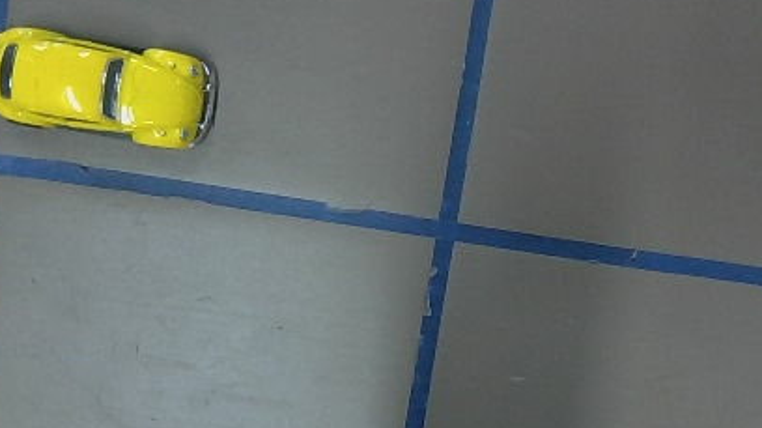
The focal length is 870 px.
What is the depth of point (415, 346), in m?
0.468
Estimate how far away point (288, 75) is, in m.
0.451
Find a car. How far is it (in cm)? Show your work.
Pixel: (43, 79)
Edge pixels: (89, 130), (104, 43)
Size in the image = √((104 − 89)² + (130 − 43)²) = 88 px
Real size ≈ 4.3 cm
Distance from the camera = focal length × real size ÷ size in the image = 870 × 4.3 ÷ 88 = 42.5 cm
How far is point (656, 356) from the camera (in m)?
0.472
